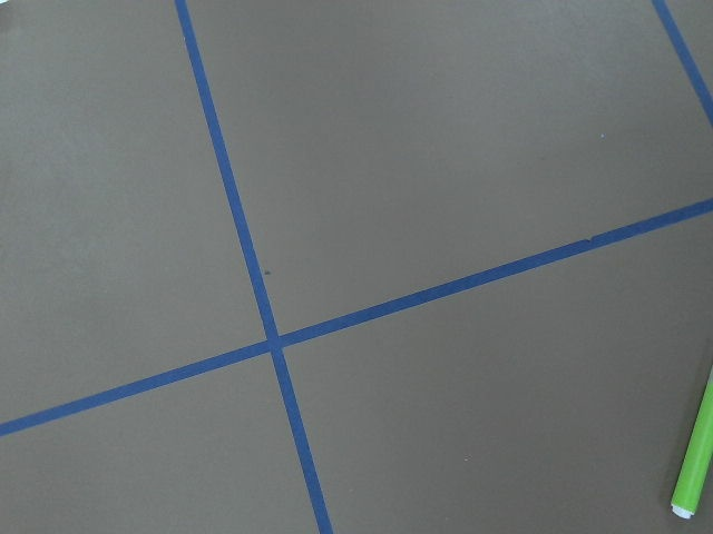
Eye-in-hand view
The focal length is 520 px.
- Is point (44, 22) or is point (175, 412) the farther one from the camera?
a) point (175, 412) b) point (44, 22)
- b)
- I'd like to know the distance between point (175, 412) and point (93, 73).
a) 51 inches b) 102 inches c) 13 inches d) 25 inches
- c)
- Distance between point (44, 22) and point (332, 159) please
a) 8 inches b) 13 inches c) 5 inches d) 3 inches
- b)
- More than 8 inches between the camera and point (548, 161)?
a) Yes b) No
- a)
